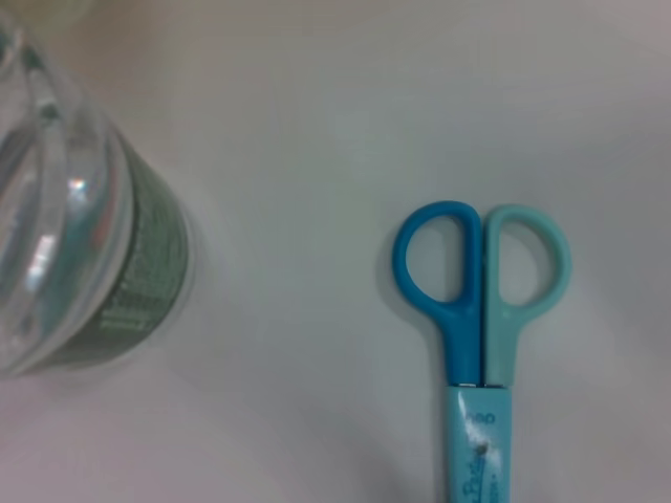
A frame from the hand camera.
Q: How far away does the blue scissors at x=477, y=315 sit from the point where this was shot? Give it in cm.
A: About 18.9 cm
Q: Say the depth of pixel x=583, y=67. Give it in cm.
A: About 20.4 cm
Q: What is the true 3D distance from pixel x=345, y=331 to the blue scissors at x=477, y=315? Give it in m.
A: About 0.039 m
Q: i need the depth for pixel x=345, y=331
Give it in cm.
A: About 19.2 cm
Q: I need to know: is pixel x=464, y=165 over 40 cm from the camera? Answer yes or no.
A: No
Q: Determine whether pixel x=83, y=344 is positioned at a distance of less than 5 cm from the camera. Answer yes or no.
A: No
